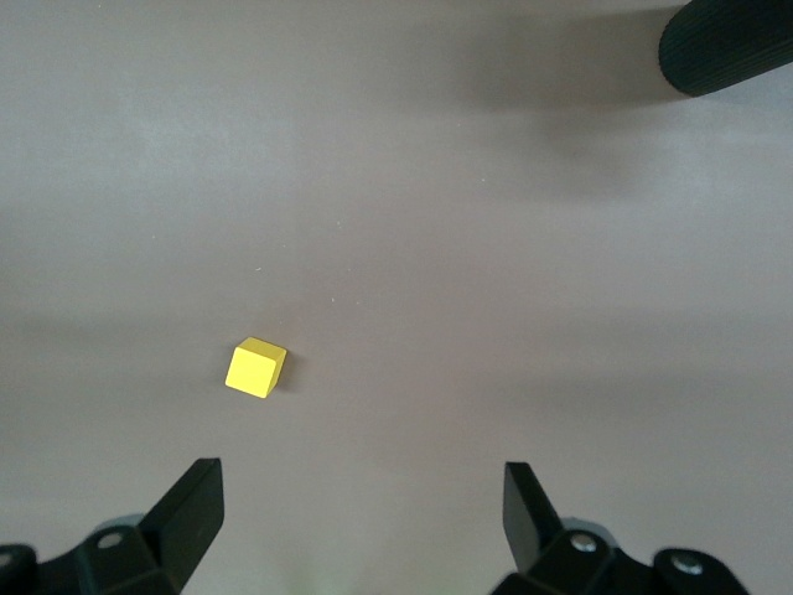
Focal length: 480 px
Input: In the camera image, the yellow block seen at (257, 360) is present on which side of the black cylinder seen at (720, 44): left or right?
Output: left
Input: After turning this image a quarter turn clockwise, is the yellow block seen at (257, 360) above or below the black cylinder seen at (720, 44)?
Output: above
